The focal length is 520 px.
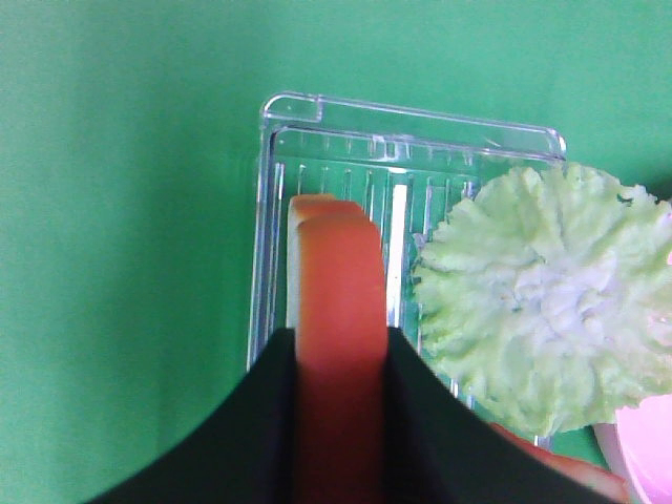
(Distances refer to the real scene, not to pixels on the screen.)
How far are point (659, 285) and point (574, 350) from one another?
42 mm

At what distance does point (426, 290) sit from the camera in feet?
0.83

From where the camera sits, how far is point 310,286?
0.322 ft

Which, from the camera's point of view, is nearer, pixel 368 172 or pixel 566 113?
pixel 368 172

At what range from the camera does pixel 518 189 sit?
23.7 centimetres

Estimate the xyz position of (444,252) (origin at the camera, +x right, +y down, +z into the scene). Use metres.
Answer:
(0.054, 0.012, 0.253)

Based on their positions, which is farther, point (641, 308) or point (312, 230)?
point (641, 308)

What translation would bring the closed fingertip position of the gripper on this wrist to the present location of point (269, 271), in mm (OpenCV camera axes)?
(-29, -13, 109)

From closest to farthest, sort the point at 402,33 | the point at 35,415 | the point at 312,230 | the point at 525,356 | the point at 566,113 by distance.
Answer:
the point at 312,230 < the point at 35,415 < the point at 525,356 < the point at 402,33 < the point at 566,113

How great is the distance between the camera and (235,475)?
6.5 cm

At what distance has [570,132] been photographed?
287 millimetres

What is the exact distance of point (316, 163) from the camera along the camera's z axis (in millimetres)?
236

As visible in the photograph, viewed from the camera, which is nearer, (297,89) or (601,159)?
(297,89)

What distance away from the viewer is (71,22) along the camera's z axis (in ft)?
0.66

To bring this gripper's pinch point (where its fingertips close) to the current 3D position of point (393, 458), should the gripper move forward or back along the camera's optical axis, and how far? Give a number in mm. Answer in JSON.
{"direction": "back", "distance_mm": 28}

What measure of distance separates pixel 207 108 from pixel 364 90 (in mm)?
74

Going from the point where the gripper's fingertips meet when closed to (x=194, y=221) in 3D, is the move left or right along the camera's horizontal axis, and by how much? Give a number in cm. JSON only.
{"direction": "left", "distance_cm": 5.8}

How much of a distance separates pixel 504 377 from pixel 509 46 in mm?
166

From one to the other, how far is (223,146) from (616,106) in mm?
225

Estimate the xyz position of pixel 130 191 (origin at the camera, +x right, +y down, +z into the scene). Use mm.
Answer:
(-82, -15, 209)

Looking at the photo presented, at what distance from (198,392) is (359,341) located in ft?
0.48

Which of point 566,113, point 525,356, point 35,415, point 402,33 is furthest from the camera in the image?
point 566,113

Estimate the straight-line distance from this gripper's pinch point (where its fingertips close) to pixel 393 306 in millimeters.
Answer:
135

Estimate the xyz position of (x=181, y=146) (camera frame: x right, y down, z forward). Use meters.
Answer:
(-0.063, -0.034, 0.216)

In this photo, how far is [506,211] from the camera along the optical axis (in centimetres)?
24.2

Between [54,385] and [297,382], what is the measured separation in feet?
0.49

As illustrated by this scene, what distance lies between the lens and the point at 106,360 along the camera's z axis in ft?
0.68
